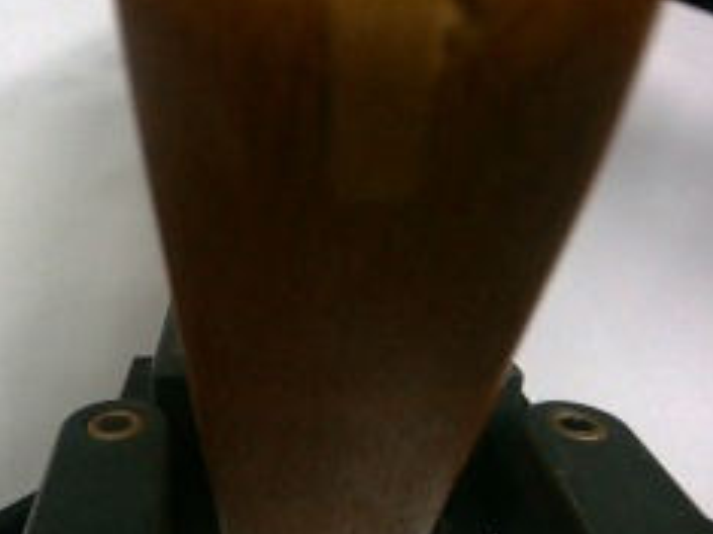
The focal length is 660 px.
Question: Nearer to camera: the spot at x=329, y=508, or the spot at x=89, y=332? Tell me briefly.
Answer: The spot at x=329, y=508 sits closer.

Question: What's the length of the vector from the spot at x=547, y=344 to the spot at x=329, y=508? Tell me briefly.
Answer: The distance is about 12.4 centimeters.

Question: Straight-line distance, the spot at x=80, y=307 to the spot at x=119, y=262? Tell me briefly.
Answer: Best guess: 1.7 centimeters.

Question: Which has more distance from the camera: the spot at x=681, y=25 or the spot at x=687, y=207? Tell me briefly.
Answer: The farther one is the spot at x=681, y=25.

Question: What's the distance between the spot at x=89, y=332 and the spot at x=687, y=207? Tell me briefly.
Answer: Roughly 19.1 centimeters in a straight line.

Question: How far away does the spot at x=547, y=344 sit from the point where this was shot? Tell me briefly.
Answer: 17.8 centimeters.

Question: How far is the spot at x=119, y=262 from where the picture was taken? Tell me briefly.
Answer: Maybe 16.2 centimeters.

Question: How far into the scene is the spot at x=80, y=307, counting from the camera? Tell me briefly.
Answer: I'd say 15.0 centimeters.

